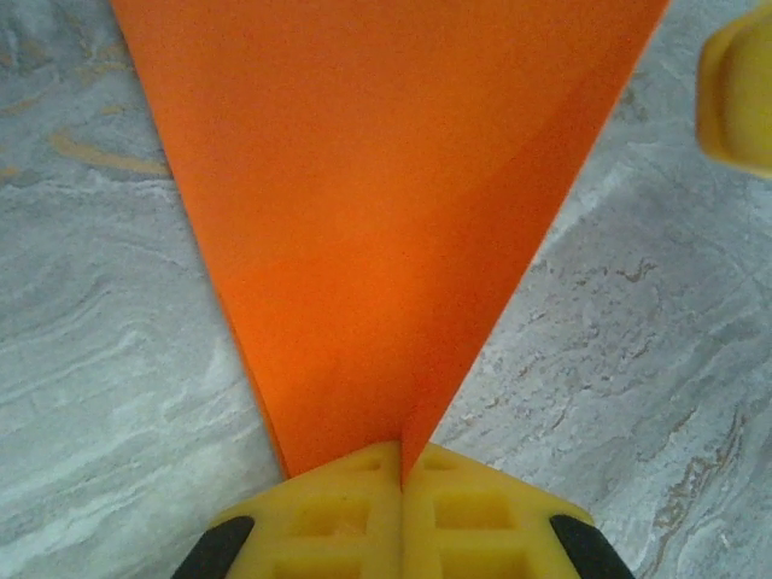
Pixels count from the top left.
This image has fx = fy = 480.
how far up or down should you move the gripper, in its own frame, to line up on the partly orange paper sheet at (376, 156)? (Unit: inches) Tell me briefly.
Go 2.2in up.

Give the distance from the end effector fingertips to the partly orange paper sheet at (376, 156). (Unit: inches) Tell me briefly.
2.4in from the fingertips.

